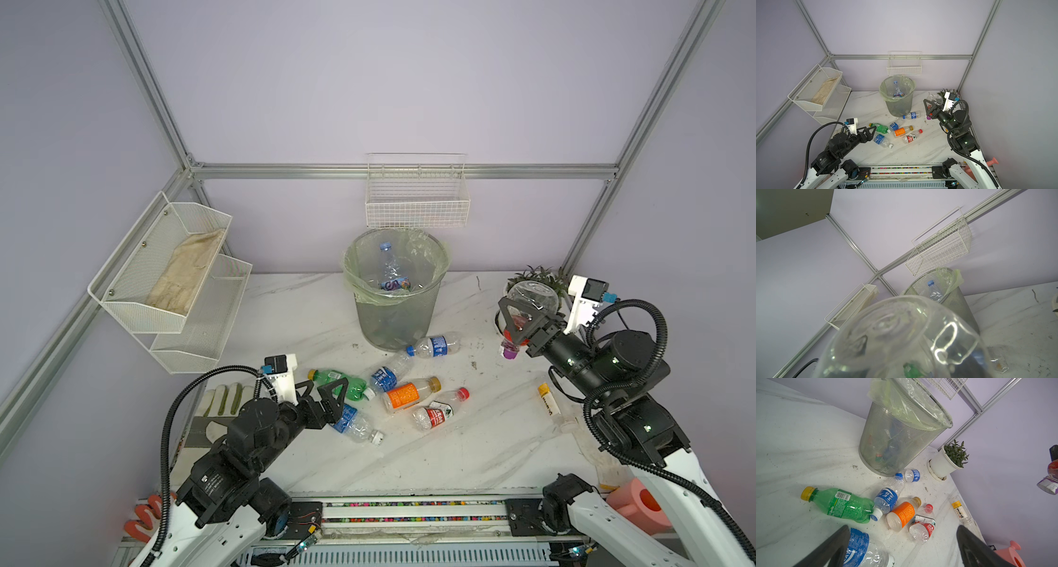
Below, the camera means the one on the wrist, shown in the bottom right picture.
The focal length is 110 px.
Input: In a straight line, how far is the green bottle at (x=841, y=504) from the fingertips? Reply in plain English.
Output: Distance from the fingertips to the green bottle at (x=841, y=504): 8.4 in.
